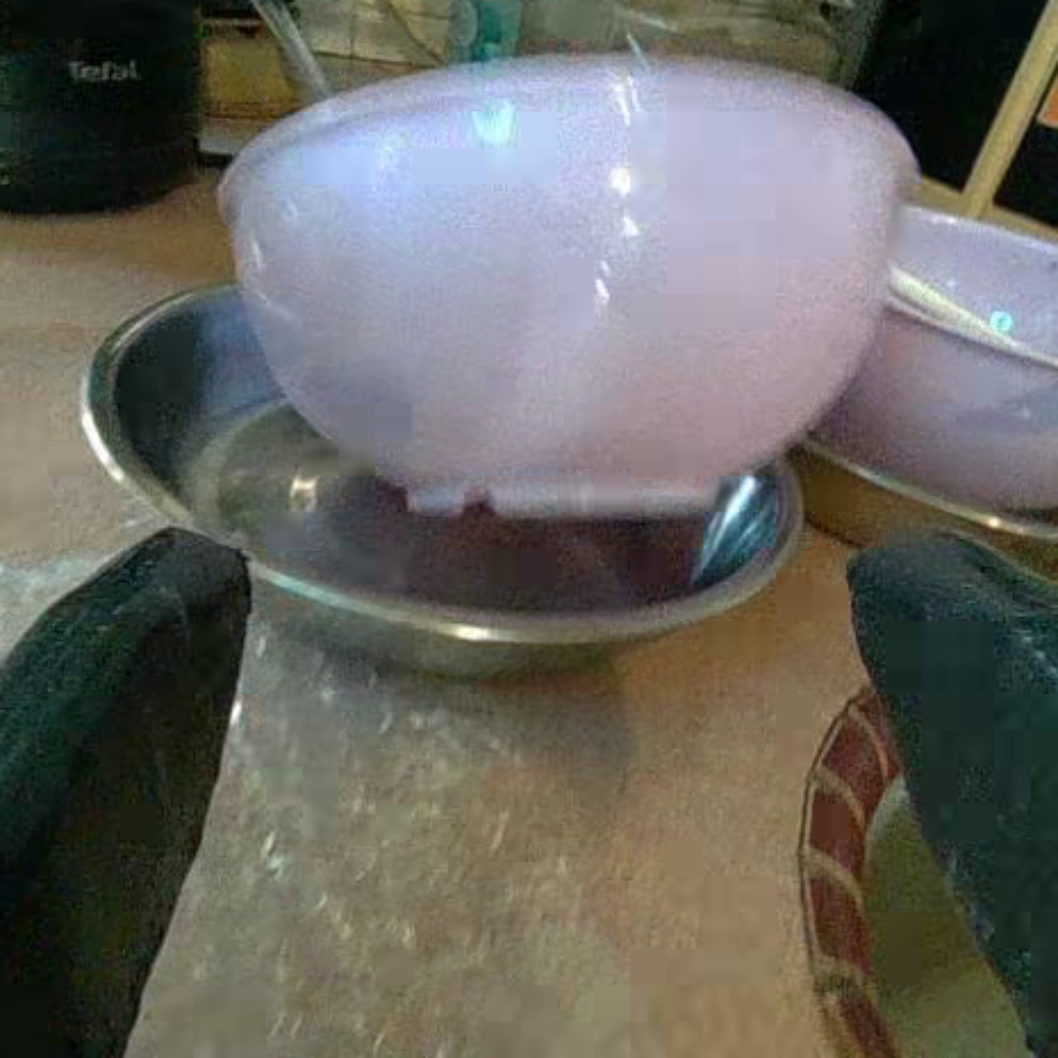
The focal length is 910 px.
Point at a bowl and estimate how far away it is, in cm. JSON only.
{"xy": [554, 285], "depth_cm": 14.6}
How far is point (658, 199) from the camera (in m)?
0.140
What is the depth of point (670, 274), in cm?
14.5
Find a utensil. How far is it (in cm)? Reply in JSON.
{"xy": [249, 449], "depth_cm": 23.0}
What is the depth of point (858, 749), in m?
0.195
